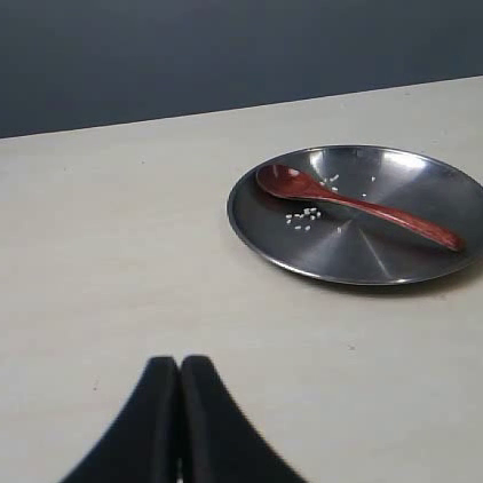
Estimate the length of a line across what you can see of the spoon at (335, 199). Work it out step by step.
Real span: about 17.6 cm
Endpoints: (256, 173), (463, 242)
Span in the image = sqrt((463 - 256)^2 + (242 - 173)^2) = 218 px
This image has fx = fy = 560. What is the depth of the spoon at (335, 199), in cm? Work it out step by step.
Depth = focal length * real span / span in the image = 560 * 17.6 / 218 = 45.2 cm
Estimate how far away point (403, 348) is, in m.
0.348
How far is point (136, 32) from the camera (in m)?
0.909
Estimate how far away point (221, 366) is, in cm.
34.9
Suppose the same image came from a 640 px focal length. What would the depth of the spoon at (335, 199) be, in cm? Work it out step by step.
Depth = focal length * real span / span in the image = 640 * 17.6 / 218 = 51.7 cm
